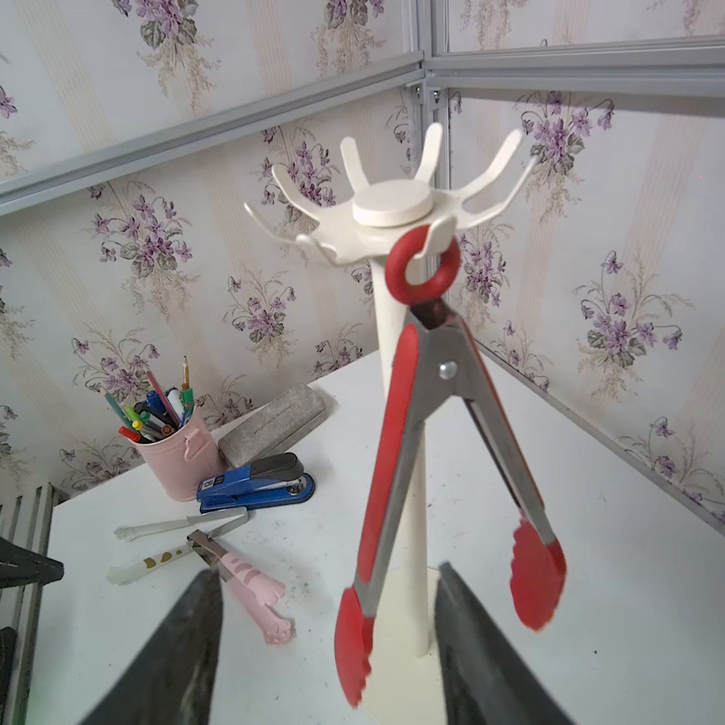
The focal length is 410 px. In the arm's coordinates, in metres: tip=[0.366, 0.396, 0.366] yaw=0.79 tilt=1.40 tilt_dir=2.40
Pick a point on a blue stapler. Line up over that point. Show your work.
Blue stapler: at (272, 481)
Spot straight below the gripper: below the picture
Error right in the picture ≈ -0.128 m
Error up in the picture ≈ 0.284 m
Picture right, in the arm's axes = (cos(yaw), sin(yaw)) = (cos(0.79), sin(0.79)) = (0.704, 0.710)
Picture up, in the arm's axes = (-sin(yaw), cos(yaw)) = (-0.710, 0.704)
Move = error right × picture right + error up × picture up = -0.128 × (0.704, 0.710) + 0.284 × (-0.710, 0.704) = (-0.292, 0.109) m
Target = tip + move = (0.366, 0.396) + (-0.292, 0.109) = (0.074, 0.505) m
Distance to move = √((-0.292)² + 0.109²) = 0.312 m
Lined up already (within 0.02 m)? 0.312 ≥ 0.02, so no
